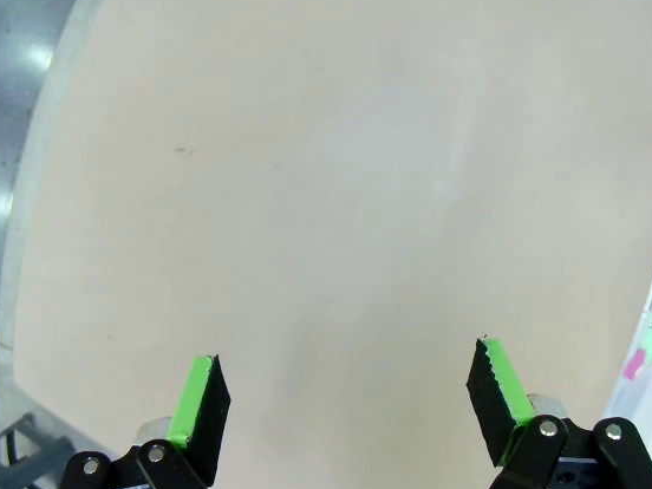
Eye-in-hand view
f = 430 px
Comparing the spot at x=97, y=281 with the spot at x=591, y=24, the object at greater depth is the spot at x=97, y=281.
Comparing the spot at x=30, y=202 with the spot at x=253, y=23, the object at greater depth is the spot at x=30, y=202.
The estimated distance from the spot at x=253, y=23 to the spot at x=30, y=202 is 156.2 cm.
The depth of the spot at x=527, y=71 is 31.1 cm.
As the crow flies, the spot at x=591, y=24 to the spot at x=247, y=10 is 31.6 cm.
